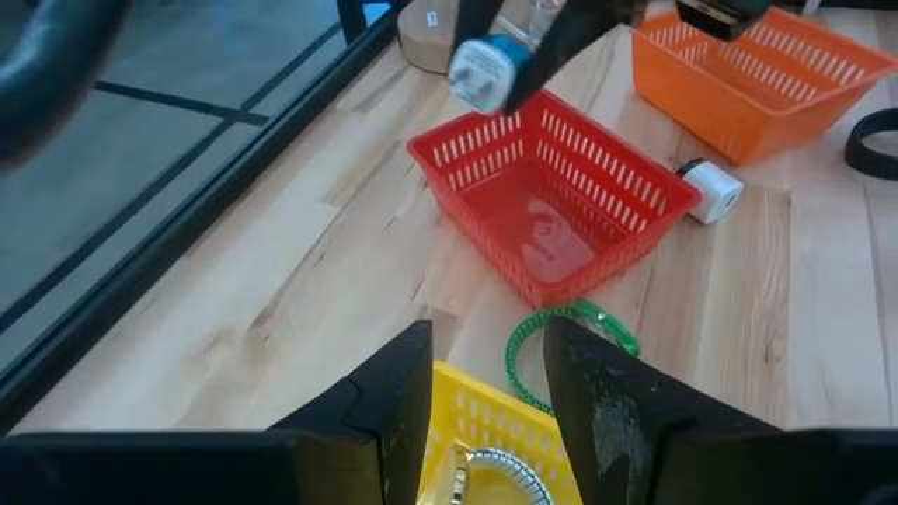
Q1. I need to point straight at the orange basket at [775, 93]. How much left/right, how much up/down? No need to be exact.
A1. Right: 10 inches, then up: 2 inches

Q2. What's the depth to the red basket at [563, 202]? No need to be exact.
A2. 13 inches

Q3. Is the red basket at [563, 202] on the gripper's line, within 2 inches?
A3. No

